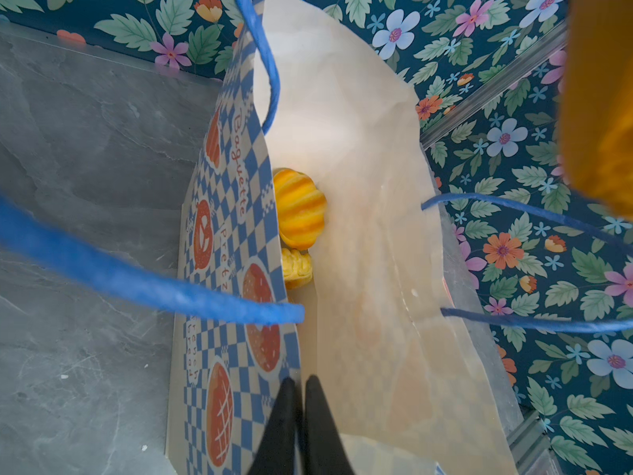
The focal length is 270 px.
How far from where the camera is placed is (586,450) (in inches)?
23.27

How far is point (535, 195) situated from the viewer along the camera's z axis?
0.645 m

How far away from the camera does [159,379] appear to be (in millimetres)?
286

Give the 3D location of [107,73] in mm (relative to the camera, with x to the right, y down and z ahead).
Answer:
(-308, -225, 372)

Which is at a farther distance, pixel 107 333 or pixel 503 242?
pixel 503 242

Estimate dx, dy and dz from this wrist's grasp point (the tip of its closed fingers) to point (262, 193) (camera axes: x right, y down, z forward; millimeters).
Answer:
(-19, -70, 23)

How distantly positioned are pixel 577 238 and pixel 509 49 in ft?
1.358

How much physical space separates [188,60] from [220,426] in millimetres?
518

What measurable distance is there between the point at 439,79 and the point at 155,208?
660 mm

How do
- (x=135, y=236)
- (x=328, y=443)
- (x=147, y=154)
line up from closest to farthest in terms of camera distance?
(x=328, y=443) < (x=135, y=236) < (x=147, y=154)

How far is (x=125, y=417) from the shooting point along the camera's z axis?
0.261 m

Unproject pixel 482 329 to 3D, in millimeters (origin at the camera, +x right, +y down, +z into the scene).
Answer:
(406, 210, 663)

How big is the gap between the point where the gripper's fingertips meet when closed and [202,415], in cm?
12.9

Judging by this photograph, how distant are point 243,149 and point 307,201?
0.558ft

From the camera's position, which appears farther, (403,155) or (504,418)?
(504,418)

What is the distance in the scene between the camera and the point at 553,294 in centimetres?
62.9

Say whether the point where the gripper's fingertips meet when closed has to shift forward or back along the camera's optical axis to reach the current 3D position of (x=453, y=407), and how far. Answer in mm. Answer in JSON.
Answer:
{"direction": "forward", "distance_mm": 76}

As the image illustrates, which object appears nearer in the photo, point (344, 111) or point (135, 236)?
point (344, 111)

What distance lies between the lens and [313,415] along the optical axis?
0.073 meters

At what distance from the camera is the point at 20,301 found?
0.246m

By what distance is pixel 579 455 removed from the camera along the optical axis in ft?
1.968

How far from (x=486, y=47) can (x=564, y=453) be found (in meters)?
0.864

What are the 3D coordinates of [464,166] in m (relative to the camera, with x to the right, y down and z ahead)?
(0.417, -0.188, 0.767)

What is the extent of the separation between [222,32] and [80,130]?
25.6 centimetres

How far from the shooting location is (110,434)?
0.251m

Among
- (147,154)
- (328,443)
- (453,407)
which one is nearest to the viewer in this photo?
(328,443)

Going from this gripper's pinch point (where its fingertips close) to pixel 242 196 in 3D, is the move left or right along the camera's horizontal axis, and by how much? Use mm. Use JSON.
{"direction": "left", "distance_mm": 33}
